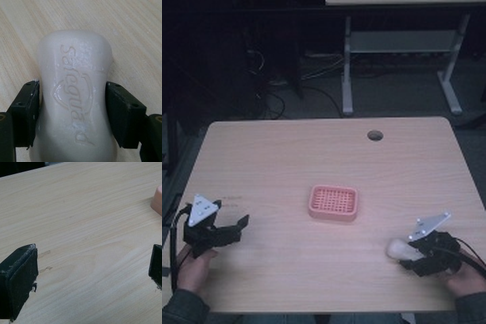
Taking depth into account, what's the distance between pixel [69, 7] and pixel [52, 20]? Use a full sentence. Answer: The direct distance between pixel [69, 7] and pixel [52, 20] works out to 0.020 m.
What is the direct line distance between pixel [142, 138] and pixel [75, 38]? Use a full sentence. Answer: The distance separating pixel [142, 138] and pixel [75, 38] is roughly 0.062 m.
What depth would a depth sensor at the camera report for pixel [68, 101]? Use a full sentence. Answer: The distance from the camera to pixel [68, 101] is 0.078 m.
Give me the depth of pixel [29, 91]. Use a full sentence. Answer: Measured from the camera, pixel [29, 91] is 0.077 m away.
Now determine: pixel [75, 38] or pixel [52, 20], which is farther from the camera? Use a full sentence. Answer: Comparing pixel [52, 20] and pixel [75, 38], the more distant object is pixel [52, 20].
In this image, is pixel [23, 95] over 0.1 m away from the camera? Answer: No
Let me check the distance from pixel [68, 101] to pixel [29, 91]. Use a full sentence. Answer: The direct distance between pixel [68, 101] and pixel [29, 91] works out to 0.022 m.
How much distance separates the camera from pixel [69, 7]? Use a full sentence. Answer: Pixel [69, 7] is at a depth of 0.132 m.
